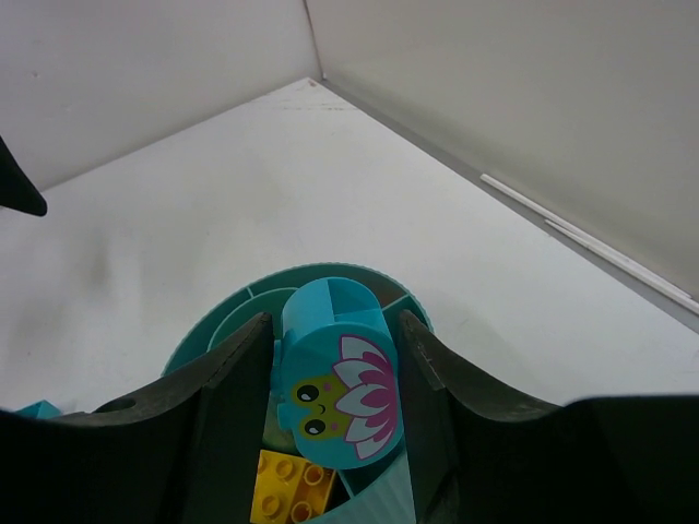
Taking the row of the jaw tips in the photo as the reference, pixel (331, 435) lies below it.
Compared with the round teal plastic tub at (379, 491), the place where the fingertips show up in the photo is higher.
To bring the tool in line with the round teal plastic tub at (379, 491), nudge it right.
